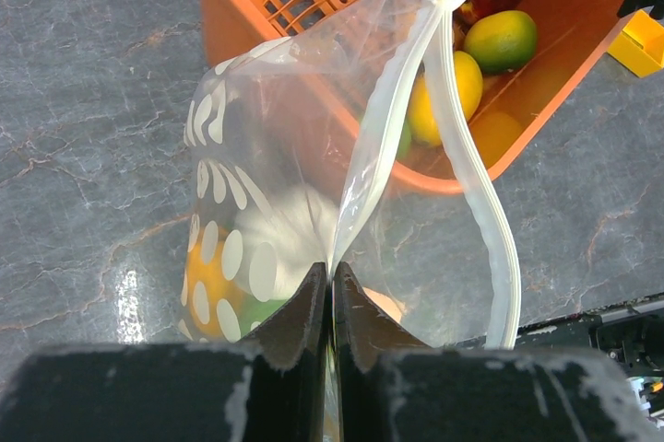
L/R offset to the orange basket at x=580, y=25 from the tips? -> Right by 9.4 in.
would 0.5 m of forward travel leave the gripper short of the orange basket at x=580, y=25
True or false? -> False.
